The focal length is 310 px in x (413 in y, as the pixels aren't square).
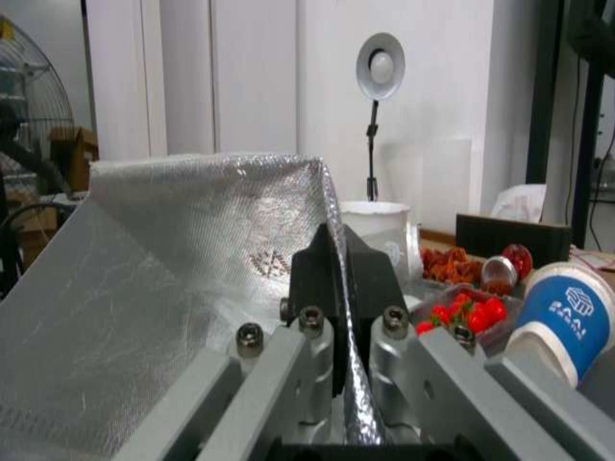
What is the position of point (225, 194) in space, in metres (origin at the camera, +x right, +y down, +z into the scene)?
(-0.049, -0.016, 0.182)

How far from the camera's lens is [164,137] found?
985mm

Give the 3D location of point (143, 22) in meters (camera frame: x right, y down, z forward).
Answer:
(-0.492, -0.465, 0.917)

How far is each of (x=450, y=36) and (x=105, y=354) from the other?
3.345ft

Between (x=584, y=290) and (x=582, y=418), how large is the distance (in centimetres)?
36.6

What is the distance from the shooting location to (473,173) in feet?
2.840

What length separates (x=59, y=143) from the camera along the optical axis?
9.514 ft

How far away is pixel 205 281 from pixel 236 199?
55 millimetres

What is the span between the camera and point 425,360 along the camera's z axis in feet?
0.260

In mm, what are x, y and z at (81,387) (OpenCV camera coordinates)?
(-135, 70, 182)

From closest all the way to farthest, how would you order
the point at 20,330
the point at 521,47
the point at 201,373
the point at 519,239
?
the point at 201,373 < the point at 20,330 < the point at 519,239 < the point at 521,47

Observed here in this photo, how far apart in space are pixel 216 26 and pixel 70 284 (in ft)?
3.682

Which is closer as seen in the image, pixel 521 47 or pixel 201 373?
pixel 201 373

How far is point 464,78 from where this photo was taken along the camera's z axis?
2.913ft

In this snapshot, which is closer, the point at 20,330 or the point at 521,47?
the point at 20,330

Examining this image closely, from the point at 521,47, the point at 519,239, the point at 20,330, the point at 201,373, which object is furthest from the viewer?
the point at 521,47

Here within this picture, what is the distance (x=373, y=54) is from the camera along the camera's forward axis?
79.4cm

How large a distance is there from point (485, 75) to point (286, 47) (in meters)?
0.846

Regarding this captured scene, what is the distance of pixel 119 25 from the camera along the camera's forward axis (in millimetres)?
924

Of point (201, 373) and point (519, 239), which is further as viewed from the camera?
point (519, 239)

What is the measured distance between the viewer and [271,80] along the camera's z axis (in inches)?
52.65

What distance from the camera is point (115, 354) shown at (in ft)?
0.638

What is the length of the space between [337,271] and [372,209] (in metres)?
0.831
